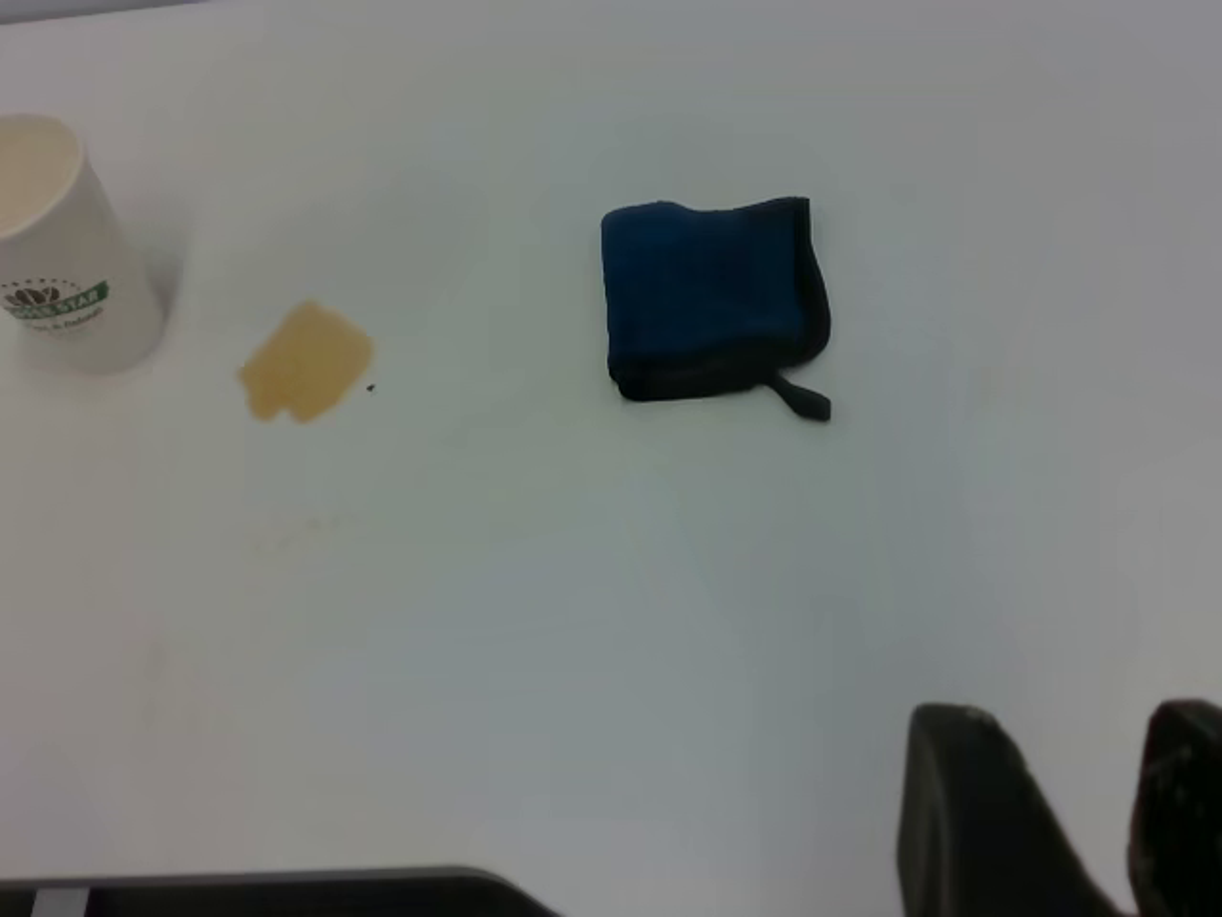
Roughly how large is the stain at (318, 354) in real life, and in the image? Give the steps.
Real size ~ 7.1 cm
Edges: (256, 417), (352, 321)
Apparent size = sqrt((352 - 256)**2 + (417 - 321)**2) = 136 px
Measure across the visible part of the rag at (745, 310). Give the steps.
Real size ~ 11.1 cm
Edges: (606, 315), (829, 308)
Apparent size = sqrt((829 - 606)**2 + (315 - 308)**2) = 223 px
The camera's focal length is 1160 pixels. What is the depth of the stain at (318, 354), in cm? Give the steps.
Depth = focal length * real size / apparent size = 1160 * 7.1 / 136 = 60.6 cm
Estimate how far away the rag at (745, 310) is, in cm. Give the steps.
Depth = focal length * real size / apparent size = 1160 * 11.1 / 223 = 57.7 cm
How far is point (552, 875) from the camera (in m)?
0.456
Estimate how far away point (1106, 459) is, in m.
0.521
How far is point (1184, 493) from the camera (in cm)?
50.7
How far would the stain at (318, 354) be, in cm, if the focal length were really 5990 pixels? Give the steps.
Depth = focal length * real size / apparent size = 5990 * 7.1 / 136 = 312.7 cm
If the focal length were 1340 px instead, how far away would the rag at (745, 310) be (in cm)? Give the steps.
Depth = focal length * real size / apparent size = 1340 * 11.1 / 223 = 66.7 cm
